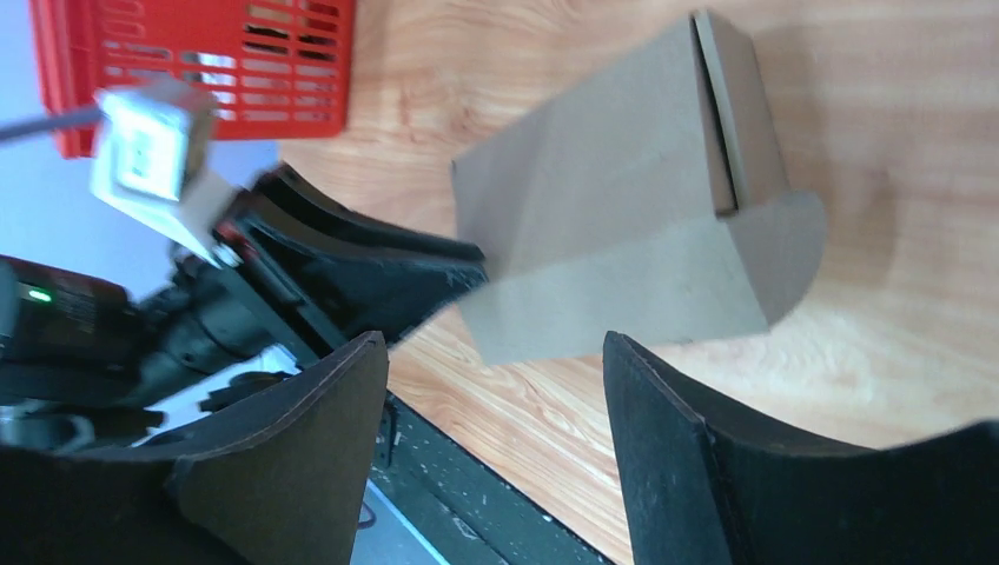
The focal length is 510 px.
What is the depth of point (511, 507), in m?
0.400
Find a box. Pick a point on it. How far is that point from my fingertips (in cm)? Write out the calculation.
Where the fingertips would meet: pixel (474, 341), depth ≈ 14.9 cm
Box: pixel (614, 212), depth ≈ 22.9 cm
Forward = object depth - fingertip depth = 22.9 - 14.9 = 8.0 cm
Right of the fingertips ≈ 6.0 cm
Down from the fingertips ≈ -4.8 cm
Straight-line distance = √(forward² + right² + down²) = √(8.0² + 6.0² + (-4.8)²) = 11.1 cm
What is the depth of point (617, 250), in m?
0.227
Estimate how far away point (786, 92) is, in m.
0.230
